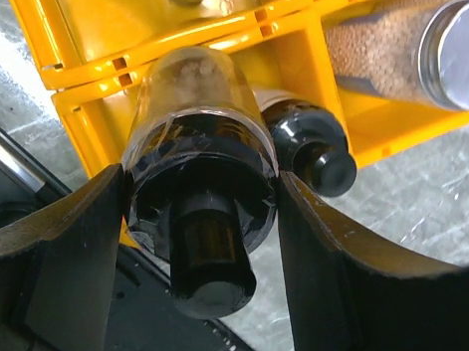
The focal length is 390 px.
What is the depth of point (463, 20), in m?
0.186
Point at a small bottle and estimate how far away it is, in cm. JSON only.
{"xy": [455, 55], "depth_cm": 19.0}
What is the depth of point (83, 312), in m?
0.094
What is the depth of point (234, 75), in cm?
18.5
